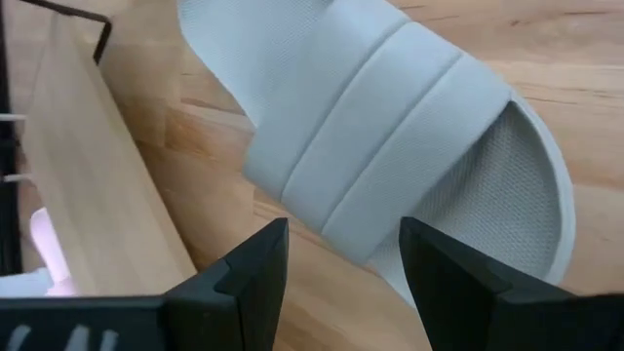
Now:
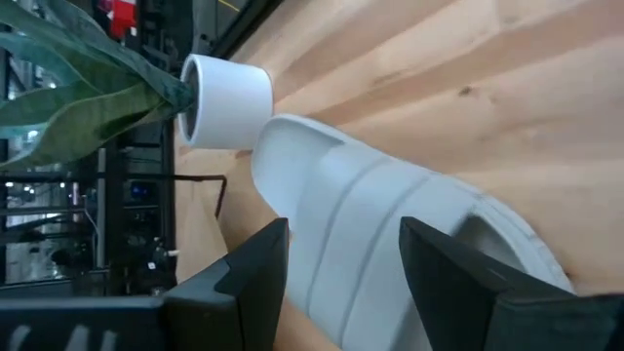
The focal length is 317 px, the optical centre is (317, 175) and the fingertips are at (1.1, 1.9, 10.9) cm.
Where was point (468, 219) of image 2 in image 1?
[504, 109]
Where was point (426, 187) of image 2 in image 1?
[463, 67]
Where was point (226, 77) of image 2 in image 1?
out of view
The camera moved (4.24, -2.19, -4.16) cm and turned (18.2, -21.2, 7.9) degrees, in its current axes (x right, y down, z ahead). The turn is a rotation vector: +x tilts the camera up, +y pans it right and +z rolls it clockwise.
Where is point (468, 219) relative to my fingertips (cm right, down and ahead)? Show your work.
In image 1: (504, 109)
Lens distortion: small
Without the rotation = (504, 109) rotated by (-18.2, 21.2, -7.9) degrees = (697, 163)
Parallax in x = 697 - 468 = 229 px
Pixels from centre = 697 - 317 = 380 px
Depth = (focal length * move right - pixels from centre * move ahead) / parallax = (317 * 4.24 - 380 * (-4.16)) / 229 = (1344.08 - (-1580.8)) / 229 = 2924.88 / 229 = 12.8 cm
Right of the camera = (x - centre x) * depth / focal length = (468 - 317) * 12.8 / 317 = 6.1 cm
Down from the camera = (y - centre y) * depth / focal length = (219 - 175) * 12.8 / 317 = 1.8 cm
Offset = (right, down, depth) - fingertips = (6.1, 1.8, 12.8) - (1.1, 1.9, 10.9) = (5.0, -0.1, 1.9) cm
Would the fingertips close on that exact spot? no
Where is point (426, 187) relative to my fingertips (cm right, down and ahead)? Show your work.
In image 1: (463, 67)
Lens distortion: small
Without the rotation = (463, 67) rotated by (-18.2, 21.2, -7.9) degrees = (609, 127)
Parallax in x = 609 - 426 = 183 px
Pixels from centre = 609 - 317 = 292 px
Depth = (focal length * move right - pixels from centre * move ahead) / parallax = (317 * 4.24 - 292 * (-4.16)) / 183 = (1344.08 - (-1214.72)) / 183 = 2558.8 / 183 = 14.0 cm
Right of the camera = (x - centre x) * depth / focal length = (426 - 317) * 14.0 / 317 = 4.8 cm
Down from the camera = (y - centre y) * depth / focal length = (187 - 175) * 14.0 / 317 = 0.5 cm
Offset = (right, down, depth) - fingertips = (4.8, 0.5, 14.0) - (1.1, 1.9, 10.9) = (3.7, -1.4, 3.1) cm
Would the fingertips close on that exact spot? no
